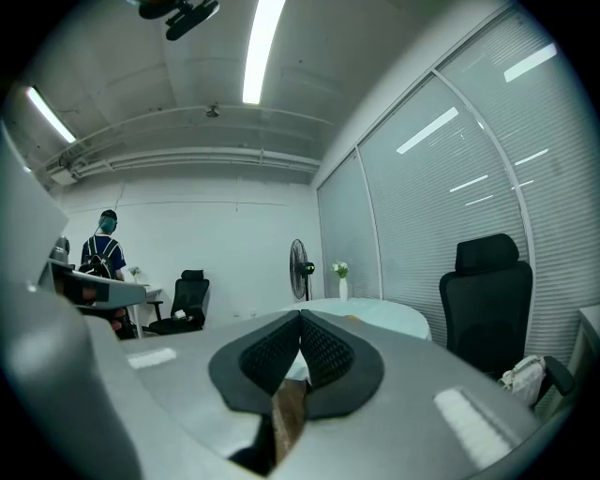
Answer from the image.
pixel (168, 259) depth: 172 centimetres
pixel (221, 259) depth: 200 centimetres
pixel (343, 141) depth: 166 centimetres
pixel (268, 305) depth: 210 centimetres
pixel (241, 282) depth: 203 centimetres
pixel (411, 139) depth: 83 centimetres
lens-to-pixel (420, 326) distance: 53 centimetres
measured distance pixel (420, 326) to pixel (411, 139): 132 centimetres
